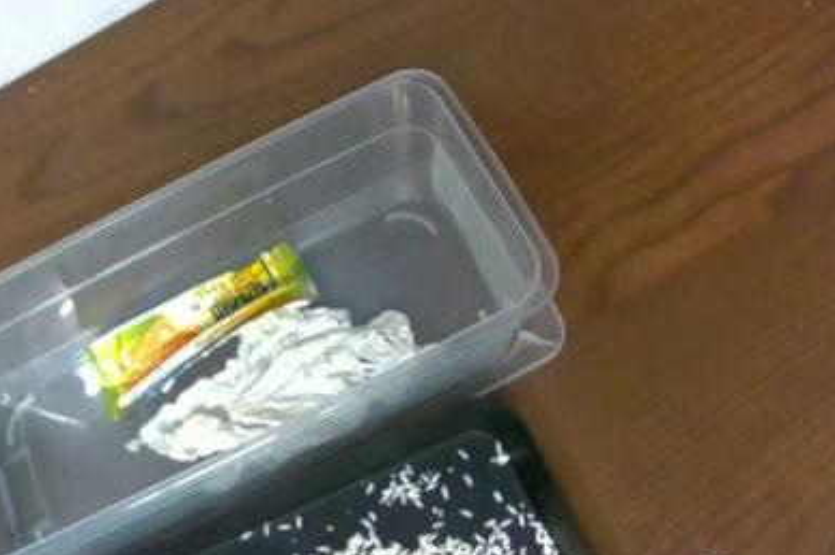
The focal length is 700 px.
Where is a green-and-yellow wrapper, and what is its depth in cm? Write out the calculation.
Pixel: (149, 347)
Endpoints: (101, 380), (300, 260)
Apparent span = sqrt((300 - 101)**2 + (380 - 260)**2) = 232 px
True span ~ 13.2 cm
Distance from the camera = focal length * true span / apparent span = 700 * 13.2 / 232 = 39.8 cm
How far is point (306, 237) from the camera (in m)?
0.401
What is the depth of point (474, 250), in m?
0.375
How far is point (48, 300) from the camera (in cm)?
35.7
